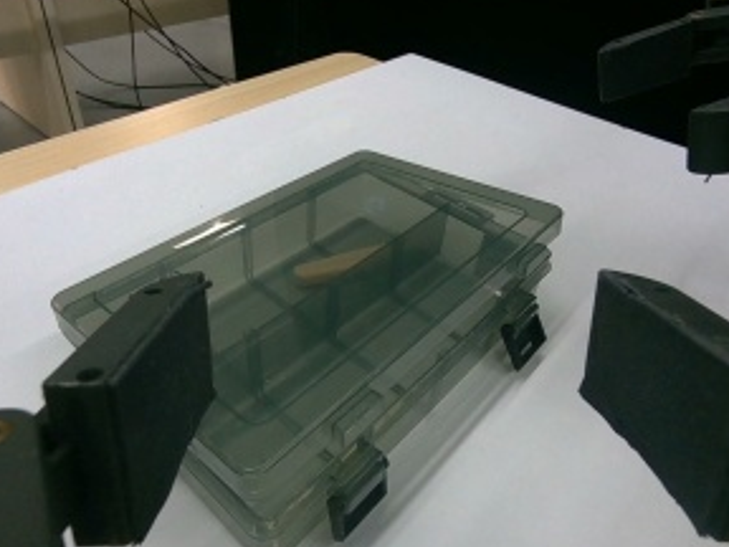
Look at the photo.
**How far back from the lens is the point at <31, 262>, in cm?**
30.9

**Which of the point at <193, 264> and the point at <677, 122> is the camera farther from?**
point at <677, 122>

**From where the camera is, is the point at <444, 431> the more distant one compared to the point at <196, 517>?**
Yes.

**Let me know the depth of the point at <461, 216>. Give it in cm.**
31.1

**how far is the point at <677, 122> from the point at <646, 507> in real life
Give it in cm.**
71.1

